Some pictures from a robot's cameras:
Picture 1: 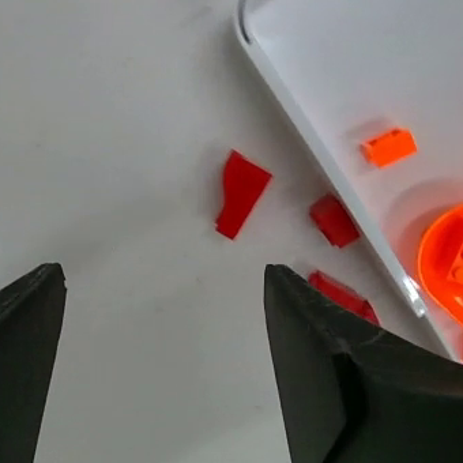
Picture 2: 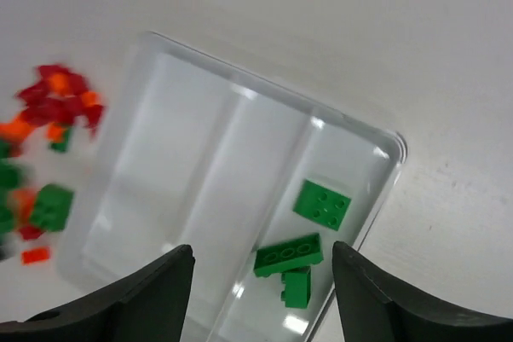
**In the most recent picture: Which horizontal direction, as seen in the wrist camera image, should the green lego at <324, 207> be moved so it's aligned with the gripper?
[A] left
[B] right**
A

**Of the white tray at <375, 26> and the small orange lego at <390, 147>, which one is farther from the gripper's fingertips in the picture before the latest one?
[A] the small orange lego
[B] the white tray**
B

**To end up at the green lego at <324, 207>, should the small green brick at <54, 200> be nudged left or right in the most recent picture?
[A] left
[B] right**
B

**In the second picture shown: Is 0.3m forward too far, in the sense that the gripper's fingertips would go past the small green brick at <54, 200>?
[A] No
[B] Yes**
B

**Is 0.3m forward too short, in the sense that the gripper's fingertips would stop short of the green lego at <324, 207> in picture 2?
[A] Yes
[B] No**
B

